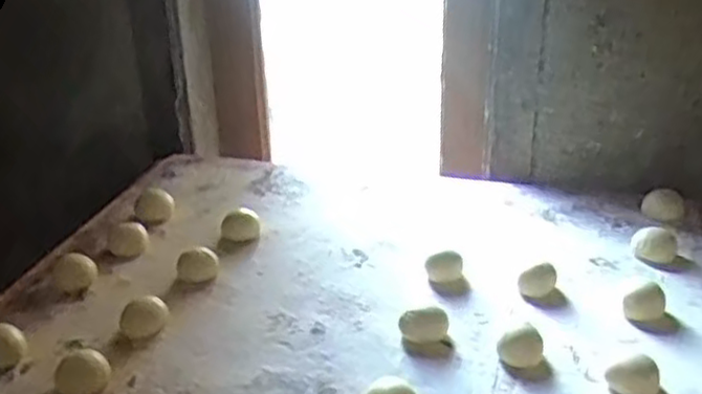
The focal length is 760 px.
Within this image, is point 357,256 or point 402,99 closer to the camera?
point 357,256

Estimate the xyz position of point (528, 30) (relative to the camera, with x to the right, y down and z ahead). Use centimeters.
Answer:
(17.8, -16.7, 75.9)

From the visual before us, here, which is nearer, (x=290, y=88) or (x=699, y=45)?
(x=699, y=45)

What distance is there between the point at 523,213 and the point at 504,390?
273mm

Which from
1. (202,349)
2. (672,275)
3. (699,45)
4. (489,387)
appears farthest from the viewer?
(699,45)

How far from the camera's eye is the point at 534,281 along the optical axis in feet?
1.938

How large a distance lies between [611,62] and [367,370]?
417mm

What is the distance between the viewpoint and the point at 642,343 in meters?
0.526

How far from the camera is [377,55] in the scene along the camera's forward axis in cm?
106.7

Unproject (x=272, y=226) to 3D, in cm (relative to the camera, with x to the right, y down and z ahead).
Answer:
(-7.3, 2.8, 71.7)

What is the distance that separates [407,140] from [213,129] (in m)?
0.256

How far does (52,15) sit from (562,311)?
72.8 cm

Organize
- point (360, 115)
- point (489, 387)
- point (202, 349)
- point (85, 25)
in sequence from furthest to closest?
point (360, 115)
point (85, 25)
point (202, 349)
point (489, 387)

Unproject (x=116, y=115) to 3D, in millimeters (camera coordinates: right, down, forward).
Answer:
(-308, -107, 1006)

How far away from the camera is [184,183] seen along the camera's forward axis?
812mm

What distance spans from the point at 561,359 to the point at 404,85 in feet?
1.877

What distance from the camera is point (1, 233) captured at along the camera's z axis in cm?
114.5

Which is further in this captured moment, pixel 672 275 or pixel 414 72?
pixel 414 72

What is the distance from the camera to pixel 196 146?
3.011 feet

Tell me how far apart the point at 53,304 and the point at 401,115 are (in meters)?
0.551

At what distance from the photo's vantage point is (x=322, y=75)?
118.4 cm

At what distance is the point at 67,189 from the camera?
3.597 feet

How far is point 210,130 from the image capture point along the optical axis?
0.948 meters
